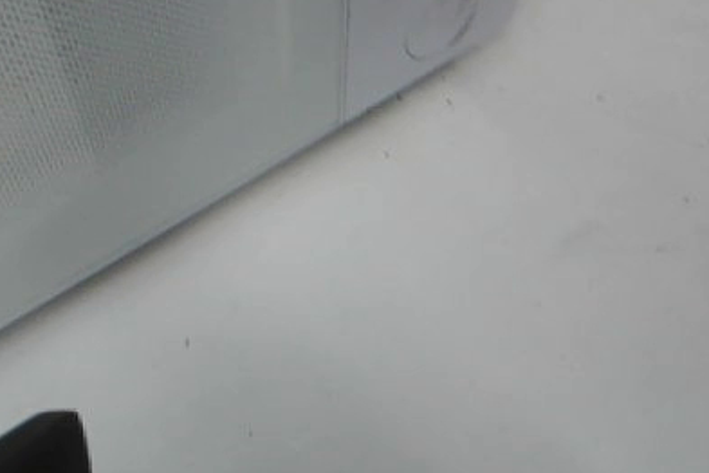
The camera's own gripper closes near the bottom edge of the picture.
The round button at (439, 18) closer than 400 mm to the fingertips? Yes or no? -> yes
